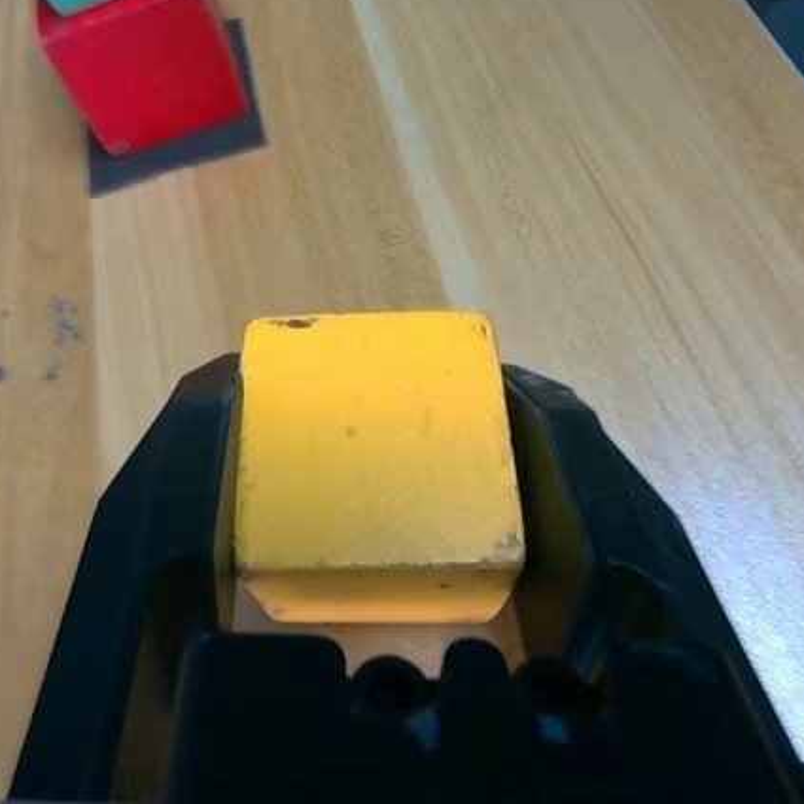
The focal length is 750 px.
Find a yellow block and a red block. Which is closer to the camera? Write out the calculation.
Yellow block: at (377, 481), depth: about 9.3 cm
Red block: at (144, 61), depth: about 17.4 cm
Compare the depths: 9.3 < 17.4
Answer: yellow block
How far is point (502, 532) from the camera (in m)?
0.090
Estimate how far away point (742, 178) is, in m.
0.150
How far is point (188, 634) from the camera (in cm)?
7.5
